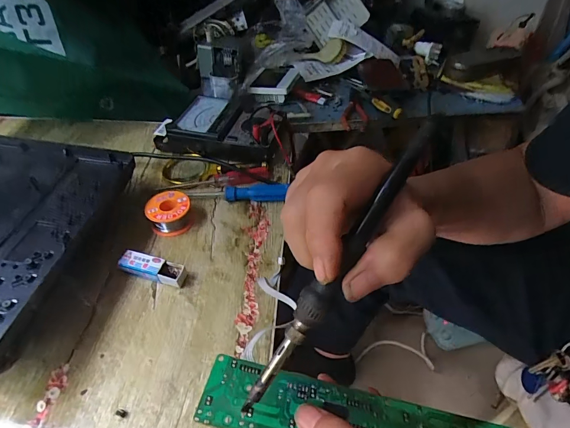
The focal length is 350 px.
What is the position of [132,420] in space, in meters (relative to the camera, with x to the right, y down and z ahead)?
(-0.129, 0.174, 0.292)

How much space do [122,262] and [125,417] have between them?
15.4 centimetres

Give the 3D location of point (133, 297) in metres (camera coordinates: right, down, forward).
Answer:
(-0.163, 0.090, 0.375)

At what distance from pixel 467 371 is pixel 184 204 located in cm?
72.6

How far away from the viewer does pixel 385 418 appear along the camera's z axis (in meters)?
0.230

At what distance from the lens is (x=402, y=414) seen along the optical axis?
0.233 m

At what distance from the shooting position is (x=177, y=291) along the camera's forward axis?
0.378 m

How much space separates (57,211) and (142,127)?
10.07 inches

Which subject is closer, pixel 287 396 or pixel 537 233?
pixel 287 396

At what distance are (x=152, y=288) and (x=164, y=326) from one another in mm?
49

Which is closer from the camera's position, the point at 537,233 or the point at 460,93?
the point at 537,233

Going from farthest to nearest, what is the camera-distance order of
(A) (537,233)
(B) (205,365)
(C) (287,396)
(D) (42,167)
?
(D) (42,167), (A) (537,233), (B) (205,365), (C) (287,396)

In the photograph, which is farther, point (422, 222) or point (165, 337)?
point (165, 337)

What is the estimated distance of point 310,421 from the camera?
213 millimetres

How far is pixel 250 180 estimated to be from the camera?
0.493 m

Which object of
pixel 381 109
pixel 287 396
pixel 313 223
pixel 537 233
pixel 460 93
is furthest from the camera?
pixel 460 93

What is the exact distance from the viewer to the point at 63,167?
0.431 meters

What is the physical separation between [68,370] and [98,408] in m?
0.050

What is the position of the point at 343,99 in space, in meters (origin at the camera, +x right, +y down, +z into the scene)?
(0.121, -0.239, 0.723)

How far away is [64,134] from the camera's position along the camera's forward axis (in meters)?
0.582

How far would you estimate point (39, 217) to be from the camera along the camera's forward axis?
1.247 feet

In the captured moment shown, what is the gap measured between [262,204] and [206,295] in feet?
0.490

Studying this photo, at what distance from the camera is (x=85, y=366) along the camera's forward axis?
0.323 meters
